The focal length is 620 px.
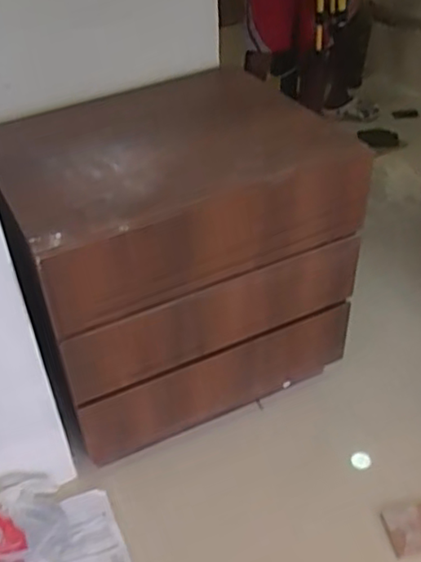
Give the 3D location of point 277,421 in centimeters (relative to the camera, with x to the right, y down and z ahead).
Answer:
(17.7, 37.1, 164.4)

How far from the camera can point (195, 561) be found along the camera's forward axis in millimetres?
1362

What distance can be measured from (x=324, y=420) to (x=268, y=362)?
0.743 feet

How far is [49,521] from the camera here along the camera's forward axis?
1.393m

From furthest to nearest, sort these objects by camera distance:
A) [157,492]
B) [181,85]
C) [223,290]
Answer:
[181,85]
[157,492]
[223,290]

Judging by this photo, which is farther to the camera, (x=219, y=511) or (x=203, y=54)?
(x=203, y=54)

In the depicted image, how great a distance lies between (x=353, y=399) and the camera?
5.462 feet

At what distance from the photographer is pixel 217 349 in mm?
1448

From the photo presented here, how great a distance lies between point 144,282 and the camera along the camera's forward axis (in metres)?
1.239

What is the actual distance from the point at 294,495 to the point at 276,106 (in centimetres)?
93.6

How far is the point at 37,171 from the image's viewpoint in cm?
135.2

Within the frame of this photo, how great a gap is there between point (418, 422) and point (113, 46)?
1237mm

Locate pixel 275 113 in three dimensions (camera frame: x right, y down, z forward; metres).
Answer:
(0.152, -0.398, 1.508)

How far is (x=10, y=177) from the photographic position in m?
1.330

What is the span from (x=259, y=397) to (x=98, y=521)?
539 millimetres

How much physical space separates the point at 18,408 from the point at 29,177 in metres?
0.526

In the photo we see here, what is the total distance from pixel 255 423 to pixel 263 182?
2.389 feet

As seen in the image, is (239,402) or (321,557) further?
(239,402)

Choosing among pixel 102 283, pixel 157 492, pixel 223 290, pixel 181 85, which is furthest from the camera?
pixel 181 85

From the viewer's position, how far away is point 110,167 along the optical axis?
1280mm

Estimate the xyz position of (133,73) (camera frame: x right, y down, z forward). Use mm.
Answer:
(-206, -546, 1655)

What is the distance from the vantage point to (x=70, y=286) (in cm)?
115.2
